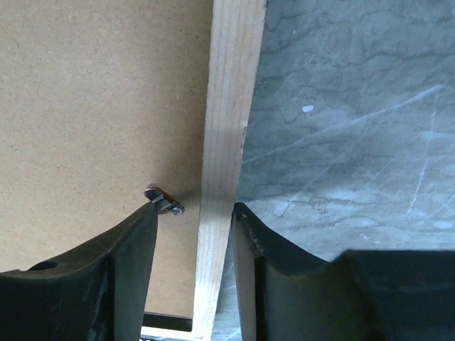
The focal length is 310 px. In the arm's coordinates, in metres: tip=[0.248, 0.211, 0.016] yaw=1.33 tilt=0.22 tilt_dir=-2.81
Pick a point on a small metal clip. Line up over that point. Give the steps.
Small metal clip: at (159, 198)
Spot straight below the gripper: (194, 204)
Gap right in the image: about -0.017 m
Gap up in the image: about 0.005 m
Image right, in the arm's axes = (cos(yaw), sin(yaw)) = (cos(1.33), sin(1.33)) = (0.238, 0.971)
Image up, in the arm's axes = (-sin(yaw), cos(yaw)) = (-0.971, 0.238)
Move = gap right * image right + gap up * image up = -0.017 * (0.238, 0.971) + 0.005 * (-0.971, 0.238) = (-0.009, -0.015) m
Target = tip + move = (0.248, 0.211) + (-0.009, -0.015) = (0.239, 0.196) m
Distance to move = sqrt((-0.009)^2 + (-0.015)^2) = 0.017 m
Lined up already (within 0.02 m)? 0.017 < 0.02, so yes
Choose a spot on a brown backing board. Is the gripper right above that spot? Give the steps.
Brown backing board: at (52, 92)
Spot straight below the gripper: (194, 204)
Gap right in the image: about -0.053 m
Gap up in the image: about 0.058 m
Image right, in the arm's axes = (cos(yaw), sin(yaw)) = (cos(1.33), sin(1.33)) = (0.238, 0.971)
Image up, in the arm's axes = (-sin(yaw), cos(yaw)) = (-0.971, 0.238)
Move = gap right * image right + gap up * image up = -0.053 * (0.238, 0.971) + 0.058 * (-0.971, 0.238) = (-0.069, -0.038) m
Target = tip + move = (0.248, 0.211) + (-0.069, -0.038) = (0.179, 0.173) m
Distance to move = sqrt((-0.069)^2 + (-0.038)^2) = 0.079 m
Lined up (within 0.02 m)? 0.079 >= 0.02, so no
